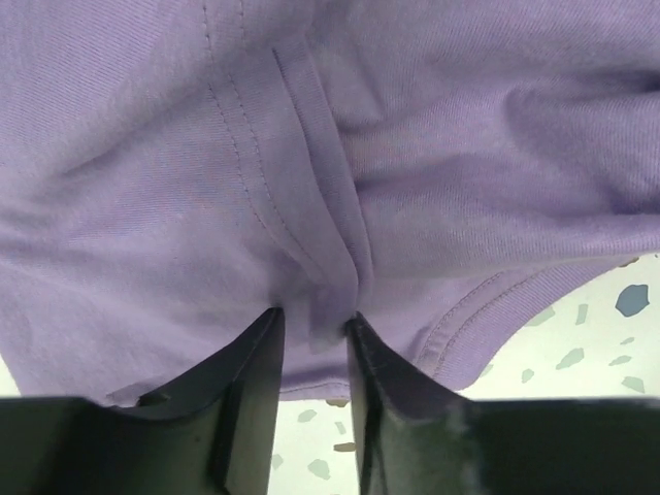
How far off is the spot at [273, 301] from whoever took this picture? Round it.

14 centimeters.

What's the distance between the spot at [518, 52] and the spot at [423, 240]? Round it.

5 centimeters.

How far from the camera would you say the spot at [535, 203] is? Round it.

10 centimeters.

What is the distance between the camera and the spot at [207, 212]? Round it.

12 centimeters.

Tell me how far into the scene the spot at [518, 52] sits, measured from the camera. Round it.

8 centimeters.

